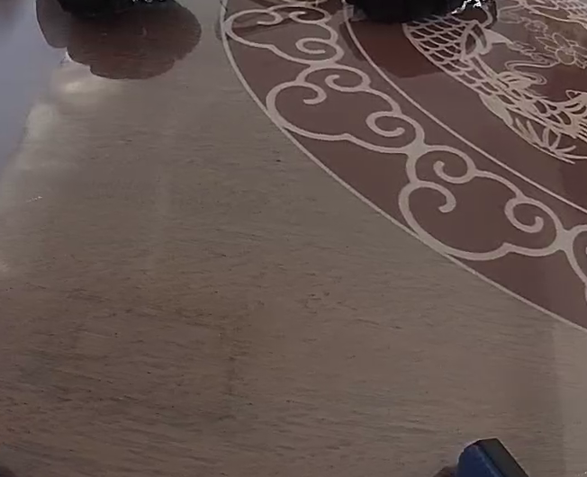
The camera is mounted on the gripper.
What's the depth to the spot at pixel x=517, y=69? 23.2cm.
For this image, determine the depth of the spot at pixel x=584, y=419. 12.7cm.
Give the depth of the spot at pixel x=31, y=316 relative to the camera. 13.0cm.
What distance separates the spot at pixel x=24, y=220 from the camera? 15.0cm.
Tell which is farther away: the spot at pixel x=279, y=99 or the spot at pixel x=436, y=240. The spot at pixel x=279, y=99.
Guess how far the spot at pixel x=444, y=182 is from the lens. 17.6cm.
What's the as-the-crow-flies distance from the spot at pixel x=279, y=99 to the spot at pixel x=24, y=220? 9.8cm.
